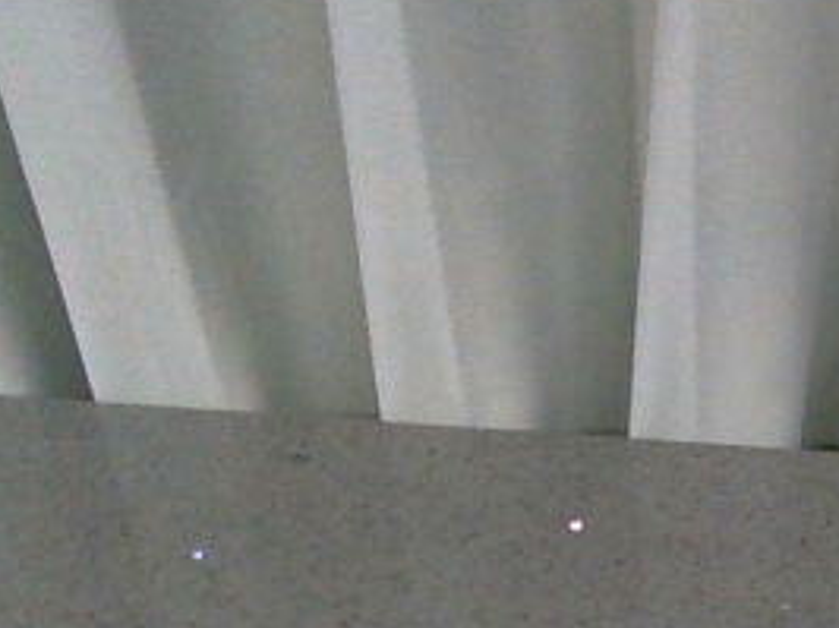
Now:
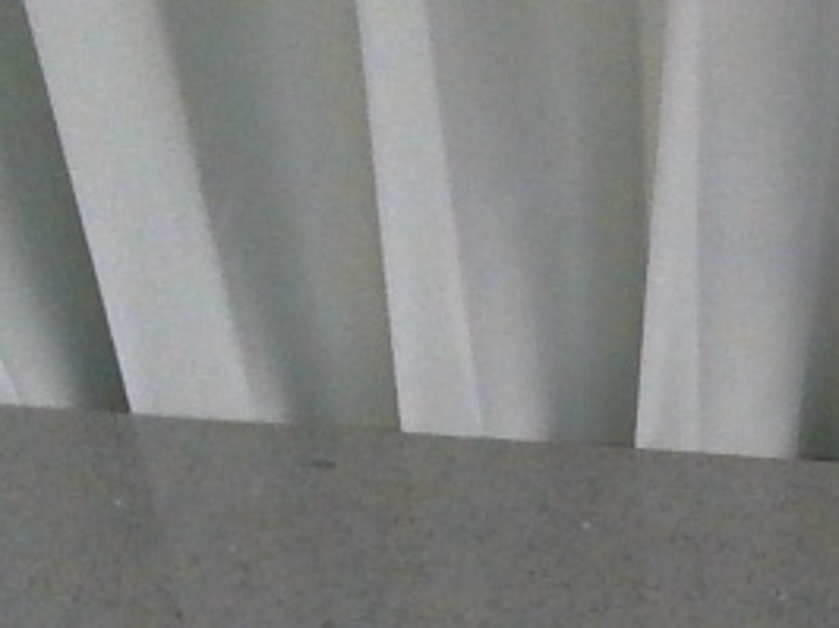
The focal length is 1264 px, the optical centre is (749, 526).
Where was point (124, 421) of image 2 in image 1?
[85, 410]
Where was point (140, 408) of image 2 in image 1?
[102, 395]
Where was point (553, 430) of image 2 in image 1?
[542, 417]
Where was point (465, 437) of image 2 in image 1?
[447, 426]
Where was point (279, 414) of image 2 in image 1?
[249, 401]
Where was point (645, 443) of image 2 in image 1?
[639, 432]
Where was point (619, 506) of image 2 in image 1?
[612, 504]
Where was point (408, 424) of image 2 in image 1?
[387, 412]
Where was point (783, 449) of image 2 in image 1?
[787, 438]
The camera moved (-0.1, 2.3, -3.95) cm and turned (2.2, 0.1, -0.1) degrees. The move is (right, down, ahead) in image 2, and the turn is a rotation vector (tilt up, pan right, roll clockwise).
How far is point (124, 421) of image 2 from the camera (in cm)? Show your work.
In image 1: (85, 410)
Lens distortion: small
Without the rotation = (85, 410) rotated by (-2.2, -0.1, 0.1) degrees = (84, 458)
Parallax in x = 84 - 124 = -40 px
Pixels from centre = 84 - 749 = -665 px
Depth = (focal length · move right - pixels from centre · move ahead) / parallax = (1264 · (-0.1) - (-665) · (-3.95)) / (-40) = (-126.4 - 2626.75) / (-40) = -2753.15 / (-40) = 68.8 cm
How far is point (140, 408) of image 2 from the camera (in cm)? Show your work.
In image 1: (102, 395)
Lens distortion: small
Without the rotation = (102, 395) rotated by (-2.2, -0.1, 0.1) degrees = (102, 443)
Parallax in x = 102 - 140 = -38 px
Pixels from centre = 102 - 749 = -647 px
Depth = (focal length · move right - pixels from centre · move ahead) / parallax = (1264 · (-0.1) - (-647) · (-3.95)) / (-38) = (-126.4 - 2555.65) / (-38) = -2682.05 / (-38) = 70.6 cm
